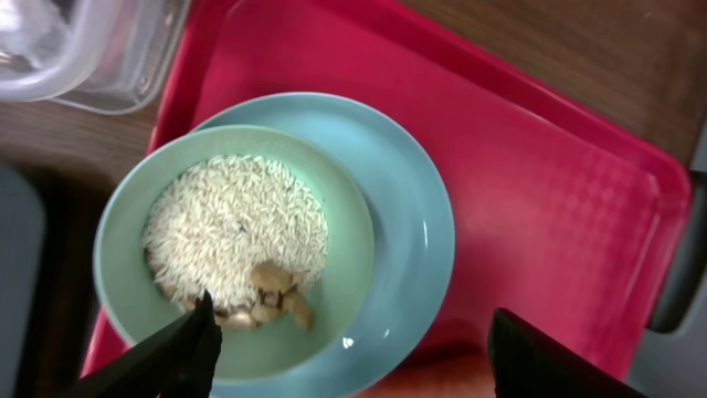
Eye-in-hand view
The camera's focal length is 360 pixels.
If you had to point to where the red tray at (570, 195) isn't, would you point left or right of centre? Left.
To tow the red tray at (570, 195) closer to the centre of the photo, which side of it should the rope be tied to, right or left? Left.
